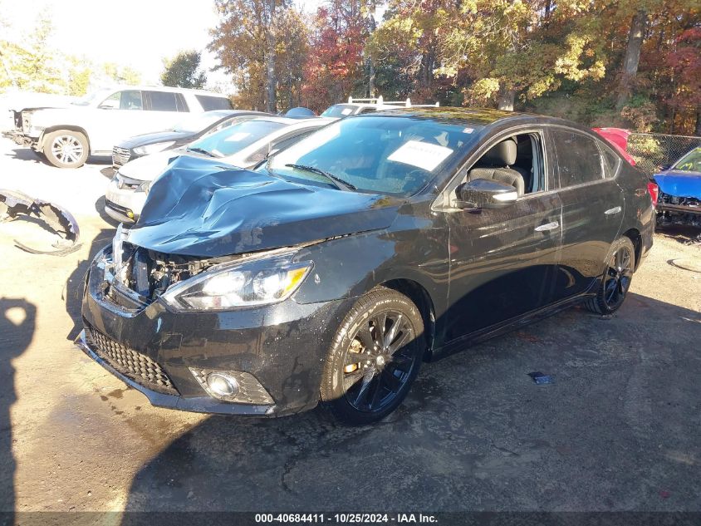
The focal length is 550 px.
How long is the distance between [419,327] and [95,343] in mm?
1932

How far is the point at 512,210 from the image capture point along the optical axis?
12.4 feet

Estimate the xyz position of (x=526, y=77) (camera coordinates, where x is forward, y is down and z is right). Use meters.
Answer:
(18.46, -6.18, 5.86)

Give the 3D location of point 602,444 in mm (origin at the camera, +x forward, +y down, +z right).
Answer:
(3193, 1049, 1454)

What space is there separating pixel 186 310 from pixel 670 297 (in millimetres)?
5353

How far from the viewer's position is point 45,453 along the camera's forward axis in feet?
9.31

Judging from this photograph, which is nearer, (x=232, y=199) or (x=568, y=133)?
(x=232, y=199)

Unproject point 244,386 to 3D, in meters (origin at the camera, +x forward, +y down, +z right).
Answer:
(2.73, 0.61, -0.52)

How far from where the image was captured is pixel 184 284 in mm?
2714

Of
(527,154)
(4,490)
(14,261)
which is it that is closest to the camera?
(4,490)

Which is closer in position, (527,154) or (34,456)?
(34,456)

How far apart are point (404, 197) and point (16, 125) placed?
12.2 metres

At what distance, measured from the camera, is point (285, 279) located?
8.82ft

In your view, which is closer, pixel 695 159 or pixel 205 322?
pixel 205 322

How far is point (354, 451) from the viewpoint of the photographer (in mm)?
2973

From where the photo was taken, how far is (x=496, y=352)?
4360 millimetres

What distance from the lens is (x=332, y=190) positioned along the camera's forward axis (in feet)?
11.3

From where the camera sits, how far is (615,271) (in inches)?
203

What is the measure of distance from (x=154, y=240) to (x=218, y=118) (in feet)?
23.5

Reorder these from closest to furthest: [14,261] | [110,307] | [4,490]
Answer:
[4,490] → [110,307] → [14,261]

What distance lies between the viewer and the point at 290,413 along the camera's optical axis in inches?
110

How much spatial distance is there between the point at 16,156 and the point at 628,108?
17.7m

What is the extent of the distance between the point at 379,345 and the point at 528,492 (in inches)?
42.2
